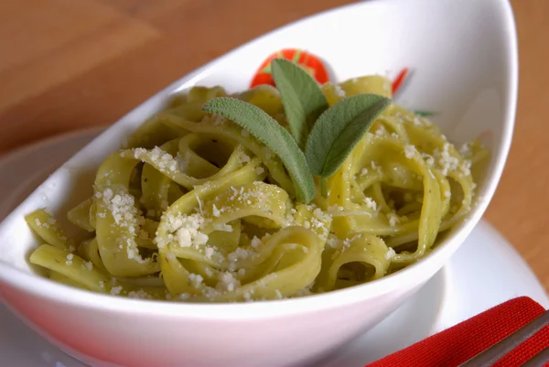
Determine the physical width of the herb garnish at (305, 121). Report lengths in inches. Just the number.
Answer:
2.3
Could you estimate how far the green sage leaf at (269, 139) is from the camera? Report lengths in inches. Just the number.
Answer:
12.5
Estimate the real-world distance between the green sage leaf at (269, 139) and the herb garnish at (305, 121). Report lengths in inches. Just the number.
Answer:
1.7
